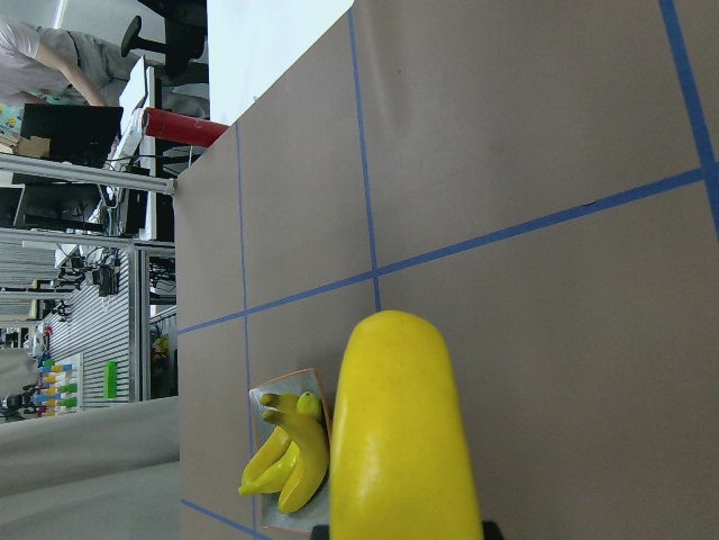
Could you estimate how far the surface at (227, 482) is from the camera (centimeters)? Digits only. 104.6
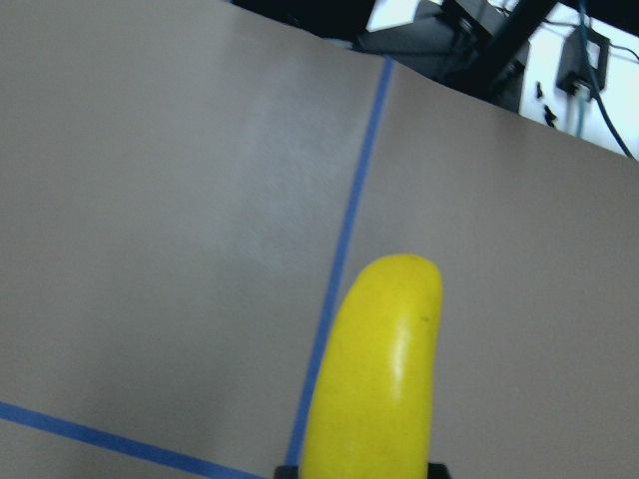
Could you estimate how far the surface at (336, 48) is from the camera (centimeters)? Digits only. 50.9
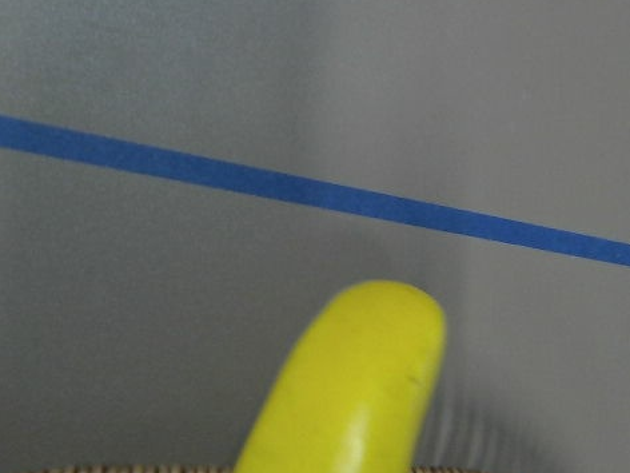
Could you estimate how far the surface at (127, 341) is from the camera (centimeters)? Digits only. 19.3
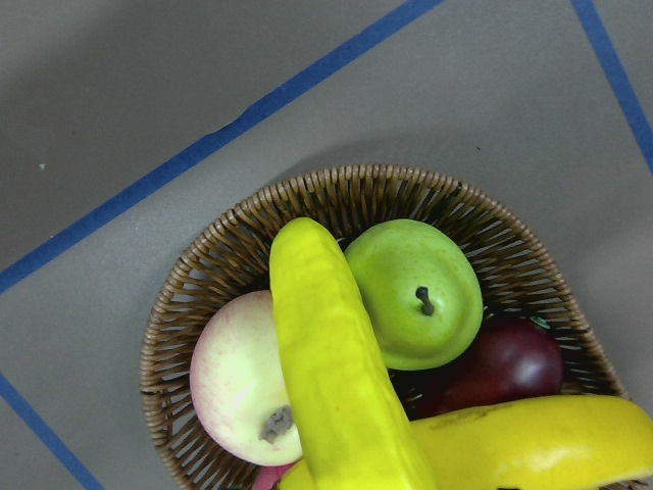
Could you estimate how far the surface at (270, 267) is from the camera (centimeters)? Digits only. 20.7
